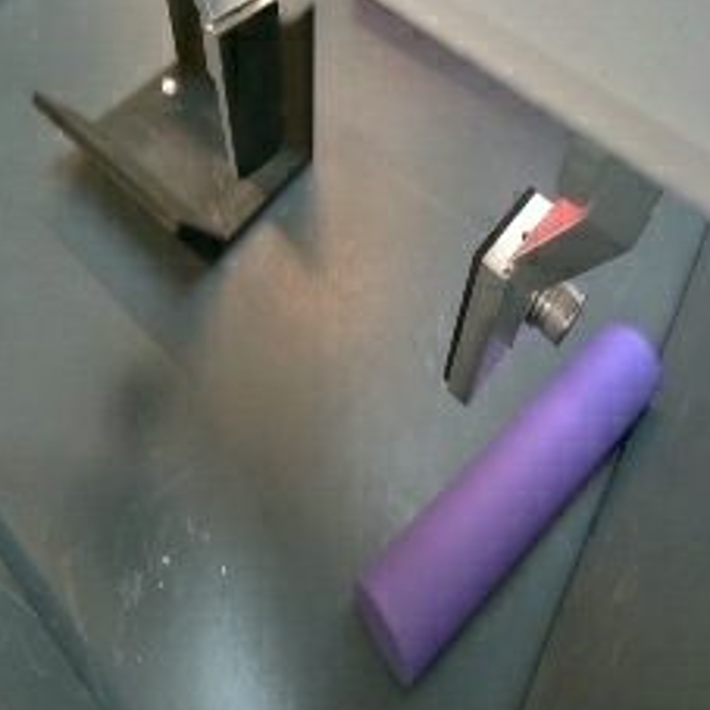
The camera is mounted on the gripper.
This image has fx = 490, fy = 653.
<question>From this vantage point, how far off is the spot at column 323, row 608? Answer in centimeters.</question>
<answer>About 19.4 centimeters</answer>
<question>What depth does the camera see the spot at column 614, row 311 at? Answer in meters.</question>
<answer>About 0.269 meters</answer>
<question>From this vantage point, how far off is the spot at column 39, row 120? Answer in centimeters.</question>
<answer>About 30.5 centimeters</answer>
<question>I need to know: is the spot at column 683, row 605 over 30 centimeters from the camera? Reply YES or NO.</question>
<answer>NO</answer>
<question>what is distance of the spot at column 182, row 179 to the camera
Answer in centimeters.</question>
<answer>About 28.0 centimeters</answer>
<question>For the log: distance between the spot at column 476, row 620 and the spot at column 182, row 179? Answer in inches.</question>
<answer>About 9.1 inches</answer>
